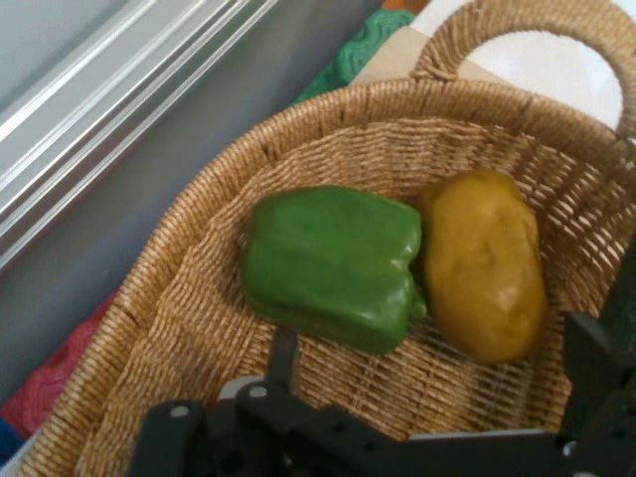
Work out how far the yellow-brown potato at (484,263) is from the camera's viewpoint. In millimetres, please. 266 millimetres
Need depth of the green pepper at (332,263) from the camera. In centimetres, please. 25.4 centimetres
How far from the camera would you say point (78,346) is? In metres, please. 0.540 metres
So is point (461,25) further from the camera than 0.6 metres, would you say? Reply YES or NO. NO
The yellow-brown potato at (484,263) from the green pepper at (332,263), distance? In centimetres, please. 6.8 centimetres
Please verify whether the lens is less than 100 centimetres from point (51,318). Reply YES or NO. YES
